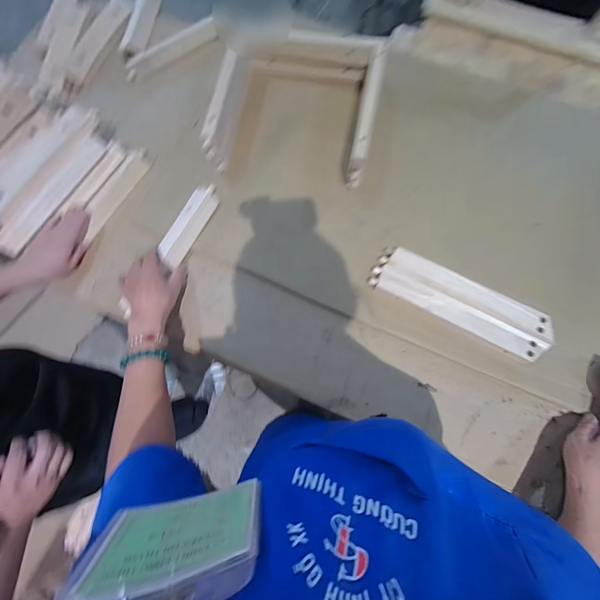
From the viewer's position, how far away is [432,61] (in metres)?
0.651

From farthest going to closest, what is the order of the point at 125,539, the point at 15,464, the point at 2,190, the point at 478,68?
the point at 478,68 > the point at 2,190 > the point at 15,464 > the point at 125,539

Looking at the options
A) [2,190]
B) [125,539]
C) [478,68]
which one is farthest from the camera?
[478,68]

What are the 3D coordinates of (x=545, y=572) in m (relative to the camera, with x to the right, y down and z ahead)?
(0.152, 0.168, 0.174)

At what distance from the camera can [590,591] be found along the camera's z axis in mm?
178

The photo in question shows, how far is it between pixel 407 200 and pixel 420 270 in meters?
0.149

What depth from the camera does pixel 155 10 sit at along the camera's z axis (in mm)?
678

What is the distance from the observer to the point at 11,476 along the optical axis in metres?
0.338

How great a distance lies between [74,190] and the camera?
0.525 m

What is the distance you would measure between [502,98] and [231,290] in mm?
692

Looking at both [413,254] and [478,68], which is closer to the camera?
[413,254]

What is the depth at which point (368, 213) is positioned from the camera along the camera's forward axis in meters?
0.537

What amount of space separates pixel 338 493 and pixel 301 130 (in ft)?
2.043

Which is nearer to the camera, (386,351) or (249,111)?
(386,351)

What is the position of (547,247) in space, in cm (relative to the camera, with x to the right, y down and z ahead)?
(45.2, -9.5, 51.4)

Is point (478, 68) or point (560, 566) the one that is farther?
point (478, 68)

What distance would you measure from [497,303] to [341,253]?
268 millimetres

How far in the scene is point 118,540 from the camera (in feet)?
0.544

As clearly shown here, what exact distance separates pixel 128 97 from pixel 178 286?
1.578 ft

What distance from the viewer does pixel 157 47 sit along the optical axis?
0.650 m

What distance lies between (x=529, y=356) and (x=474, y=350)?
0.079 meters

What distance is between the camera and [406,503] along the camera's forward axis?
0.180 metres

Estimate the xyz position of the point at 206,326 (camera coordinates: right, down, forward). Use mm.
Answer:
(-160, 45, 481)
